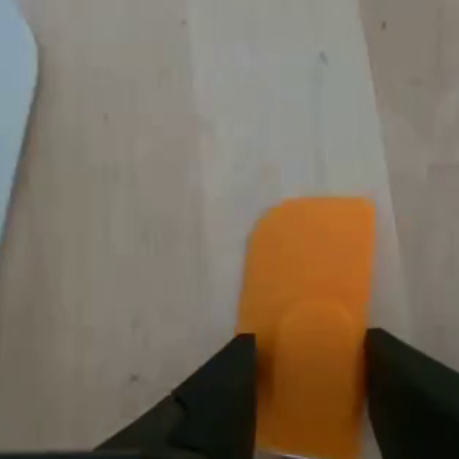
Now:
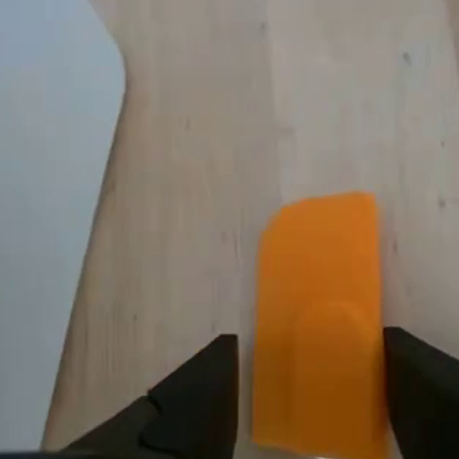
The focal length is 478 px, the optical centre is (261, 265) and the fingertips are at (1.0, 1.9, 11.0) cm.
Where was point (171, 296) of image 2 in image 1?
[92, 297]
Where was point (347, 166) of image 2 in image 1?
[268, 165]
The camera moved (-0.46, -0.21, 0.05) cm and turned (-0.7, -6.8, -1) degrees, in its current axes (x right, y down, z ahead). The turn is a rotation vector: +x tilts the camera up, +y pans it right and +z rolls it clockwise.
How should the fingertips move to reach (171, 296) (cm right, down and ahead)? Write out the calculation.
Match in image 1: (92, 297)
Lens distortion: small
With the camera's turn undone = (92, 297) rotated by (0.7, 6.8, 1) degrees = (153, 288)
Disparity in x = 153 - 171 = -18 px
Pixels from centre = 153 - 261 = -108 px
Depth = (focal length · move right - pixels from centre · move ahead) / disparity = (478 · (-0.46) - (-108) · 0.05) / (-18) = (-219.88 - (-5.4)) / (-18) = -214.48 / (-18) = 11.9 cm
Right of the camera = (x - centre x) · depth / focal length = (171 - 261) · 11.9 / 478 = -2.2 cm
Down from the camera = (y - centre y) · depth / focal length = (296 - 265) · 11.9 / 478 = 0.8 cm
From the fingertips = (right, down, depth) - fingertips = (-2.2, 0.8, 11.9) - (1.0, 1.9, 11.0) = (-3.2, -1.1, 0.9) cm
Between the fingers? maybe
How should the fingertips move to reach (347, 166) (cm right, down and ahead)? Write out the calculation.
Match in image 1: (268, 165)
Lens distortion: small
With the camera's turn undone = (268, 165) rotated by (0.7, 6.8, 1) degrees = (327, 159)
Disparity in x = 327 - 347 = -20 px
Pixels from centre = 327 - 261 = 66 px
Depth = (focal length · move right - pixels from centre · move ahead) / disparity = (478 · (-0.46) - 66 · 0.05) / (-20) = (-219.88 - 3.3) / (-20) = -223.18 / (-20) = 11.2 cm
Right of the camera = (x - centre x) · depth / focal length = (347 - 261) · 11.2 / 478 = 2.0 cm
Down from the camera = (y - centre y) · depth / focal length = (166 - 265) · 11.2 / 478 = -2.3 cm
From the fingertips = (right, down, depth) - fingertips = (2.0, -2.3, 11.2) - (1.0, 1.9, 11.0) = (1.0, -4.2, 0.2) cm
Between the fingers? no
